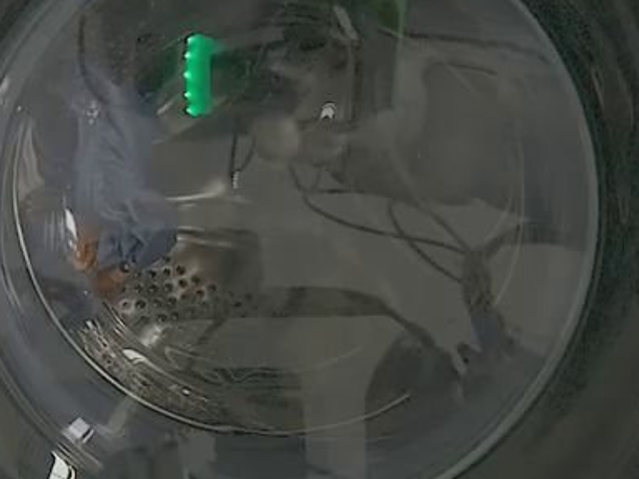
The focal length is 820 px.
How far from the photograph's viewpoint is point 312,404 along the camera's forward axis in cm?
40.5

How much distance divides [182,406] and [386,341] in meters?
0.111

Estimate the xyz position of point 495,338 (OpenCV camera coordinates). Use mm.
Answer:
(76, 45, 380)

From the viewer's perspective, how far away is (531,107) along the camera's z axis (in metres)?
0.357

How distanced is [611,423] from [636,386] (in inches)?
0.75

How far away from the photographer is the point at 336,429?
400 millimetres

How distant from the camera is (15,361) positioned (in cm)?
38.0

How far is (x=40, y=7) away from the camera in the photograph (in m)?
0.326

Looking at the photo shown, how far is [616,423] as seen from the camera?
0.360 metres

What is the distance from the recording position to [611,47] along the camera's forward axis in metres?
0.335

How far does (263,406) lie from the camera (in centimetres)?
40.7

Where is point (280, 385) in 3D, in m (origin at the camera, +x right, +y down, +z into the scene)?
(-0.020, 0.073, 0.407)

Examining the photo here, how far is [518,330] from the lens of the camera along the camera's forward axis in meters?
0.374

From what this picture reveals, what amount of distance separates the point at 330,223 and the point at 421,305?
56 mm

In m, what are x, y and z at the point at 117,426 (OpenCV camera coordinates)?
(-0.104, 0.097, 0.403)
